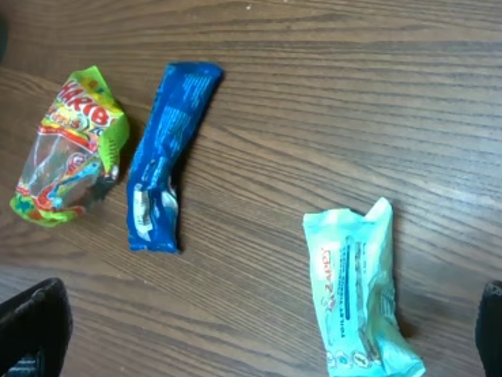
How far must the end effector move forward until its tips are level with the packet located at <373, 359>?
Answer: 12.5 centimetres
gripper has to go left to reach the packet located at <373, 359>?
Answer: No
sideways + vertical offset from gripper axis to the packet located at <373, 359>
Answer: 6.4 centimetres to the right, 17.0 centimetres down
